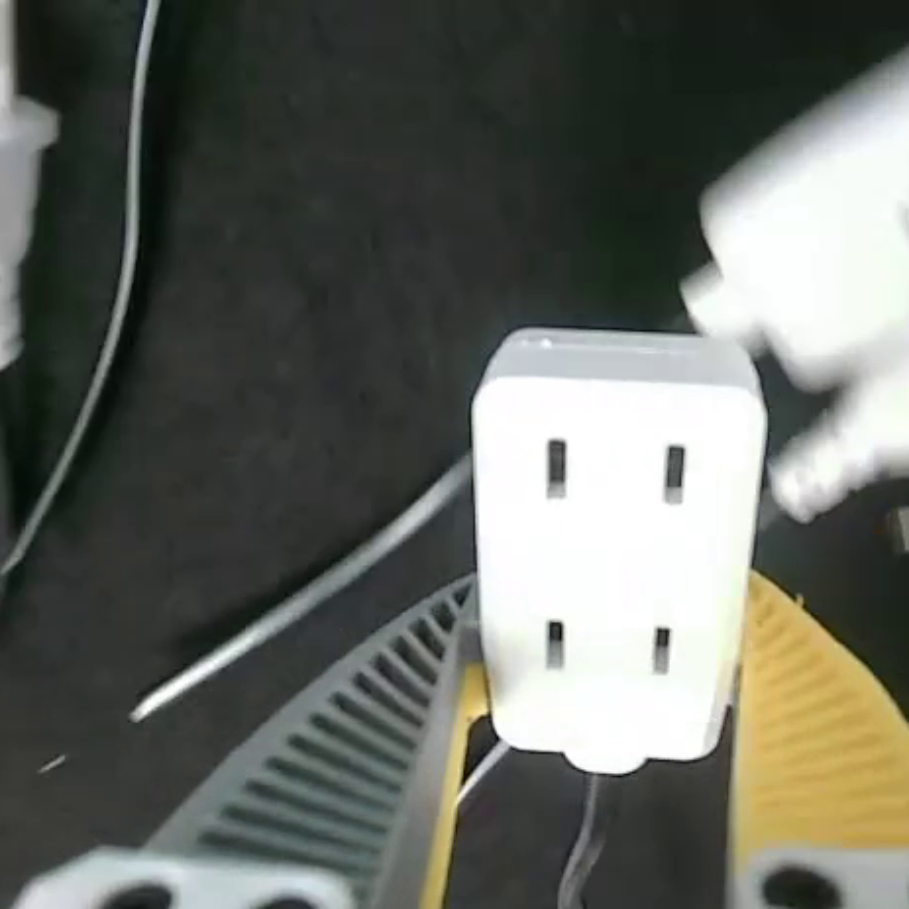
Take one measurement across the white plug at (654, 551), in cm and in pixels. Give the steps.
Real span ≈ 3.2 cm
Edges: (478, 551), (750, 551)
Span in pixels = 750 - 478 = 272 px
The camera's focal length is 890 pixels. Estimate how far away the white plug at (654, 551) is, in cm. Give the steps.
Depth = focal length * real span / span in pixels = 890 * 3.2 / 272 = 10.5 cm
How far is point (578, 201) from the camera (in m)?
0.13
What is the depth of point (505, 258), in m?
0.13
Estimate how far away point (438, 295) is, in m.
0.14
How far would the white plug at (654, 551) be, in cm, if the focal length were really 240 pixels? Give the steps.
Depth = focal length * real span / span in pixels = 240 * 3.2 / 272 = 2.8 cm
